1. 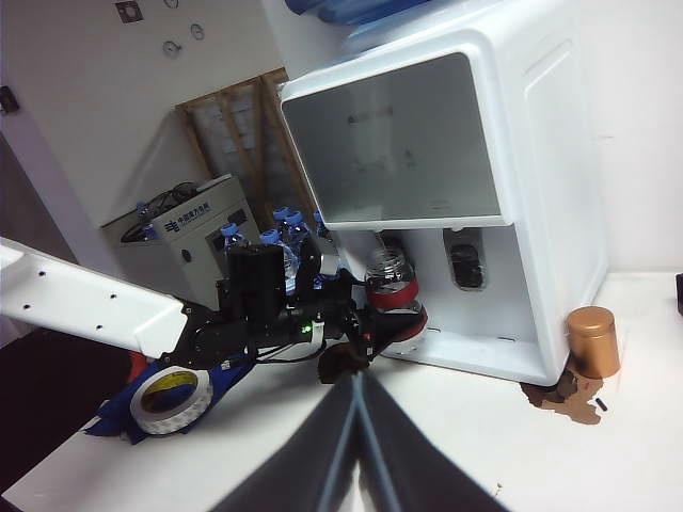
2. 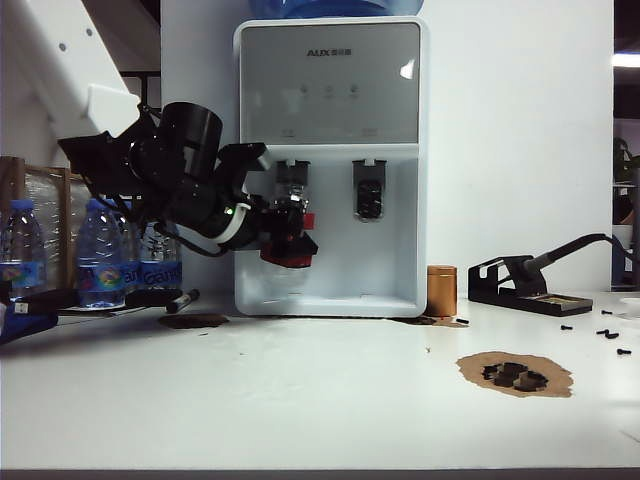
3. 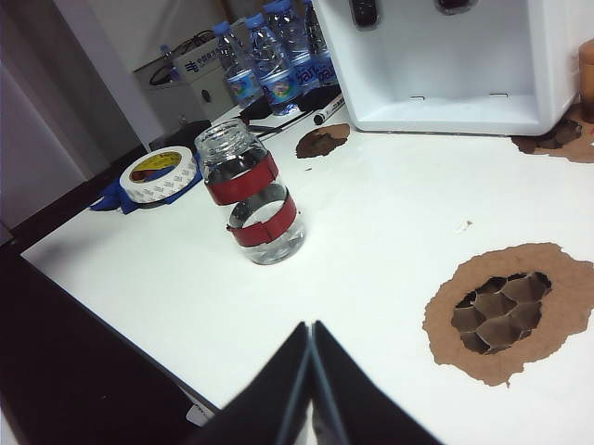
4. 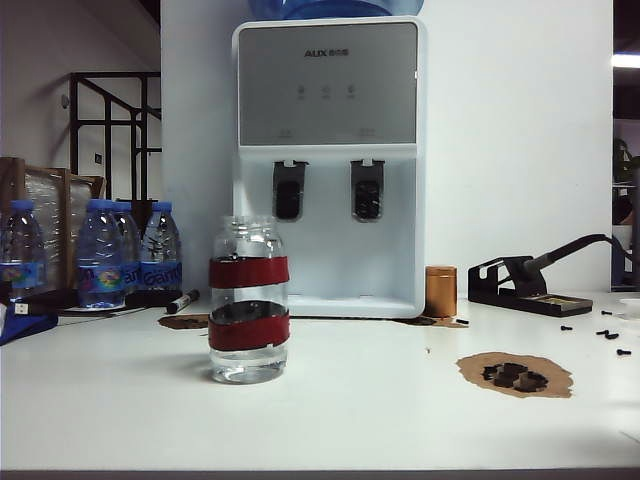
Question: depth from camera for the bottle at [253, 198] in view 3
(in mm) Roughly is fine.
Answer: 354

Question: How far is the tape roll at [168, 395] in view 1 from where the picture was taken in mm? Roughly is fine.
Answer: 742

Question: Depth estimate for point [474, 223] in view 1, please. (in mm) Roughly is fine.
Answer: 477

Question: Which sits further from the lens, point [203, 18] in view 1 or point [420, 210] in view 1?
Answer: point [203, 18] in view 1

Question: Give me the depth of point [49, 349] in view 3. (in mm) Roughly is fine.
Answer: 1860

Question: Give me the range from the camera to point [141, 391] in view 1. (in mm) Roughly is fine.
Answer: 750

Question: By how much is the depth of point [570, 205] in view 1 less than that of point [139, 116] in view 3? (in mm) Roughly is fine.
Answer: 1971

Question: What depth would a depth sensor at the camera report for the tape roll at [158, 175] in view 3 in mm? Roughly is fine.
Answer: 632

